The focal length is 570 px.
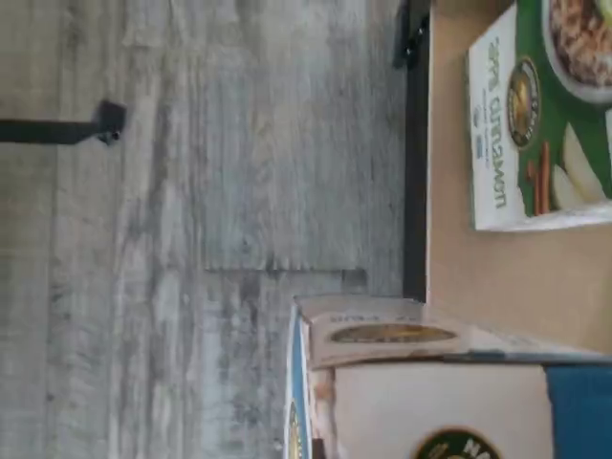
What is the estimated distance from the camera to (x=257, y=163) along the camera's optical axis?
18.62 inches

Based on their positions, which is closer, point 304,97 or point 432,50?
point 432,50

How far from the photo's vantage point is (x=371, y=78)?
0.49 meters

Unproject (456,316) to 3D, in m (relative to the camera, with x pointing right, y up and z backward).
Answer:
(0.097, -0.052, -0.392)

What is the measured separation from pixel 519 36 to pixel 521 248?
0.483ft

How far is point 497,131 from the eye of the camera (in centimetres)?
35.3

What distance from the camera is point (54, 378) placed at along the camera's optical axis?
44.6 centimetres

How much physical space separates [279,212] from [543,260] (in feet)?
0.67

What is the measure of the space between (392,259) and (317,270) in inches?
2.49

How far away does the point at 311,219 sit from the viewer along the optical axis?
47.4 centimetres

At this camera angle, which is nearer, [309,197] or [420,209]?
[420,209]

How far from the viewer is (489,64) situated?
36.5 centimetres

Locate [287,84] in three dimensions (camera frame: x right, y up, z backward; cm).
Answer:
(-2.2, 12.9, -48.1)

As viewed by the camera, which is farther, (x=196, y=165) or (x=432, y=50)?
(x=196, y=165)

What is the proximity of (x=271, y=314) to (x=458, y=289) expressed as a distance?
0.497 feet

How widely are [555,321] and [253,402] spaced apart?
0.23 m

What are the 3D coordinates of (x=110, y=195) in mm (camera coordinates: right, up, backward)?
(-162, 35, -460)

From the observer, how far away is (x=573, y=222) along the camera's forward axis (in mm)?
334

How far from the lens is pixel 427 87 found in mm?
414

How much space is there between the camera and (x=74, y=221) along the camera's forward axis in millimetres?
456

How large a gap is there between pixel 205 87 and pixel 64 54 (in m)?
0.11
